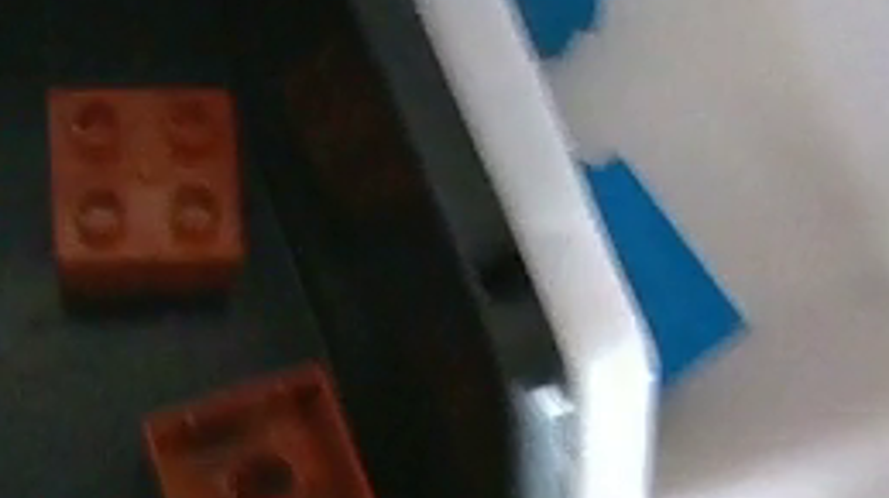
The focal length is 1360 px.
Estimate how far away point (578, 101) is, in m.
0.275
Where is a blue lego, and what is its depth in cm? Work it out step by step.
Location: (695, 321)
Edges: (637, 176), (705, 360)
Span in pixels = sqrt((705 - 637)^2 + (360 - 176)^2) = 196 px
Actual span ≈ 3.4 cm
Distance = focal length * actual span / span in pixels = 1360 * 3.4 / 196 = 23.6 cm
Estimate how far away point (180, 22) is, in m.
0.260
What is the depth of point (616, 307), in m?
0.180
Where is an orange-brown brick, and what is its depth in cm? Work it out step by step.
Location: (145, 159)
Edges: (142, 91), (149, 293)
Span in pixels = sqrt((149 - 142)^2 + (293 - 91)^2) = 202 px
Actual span ≈ 3.5 cm
Distance = focal length * actual span / span in pixels = 1360 * 3.5 / 202 = 23.6 cm
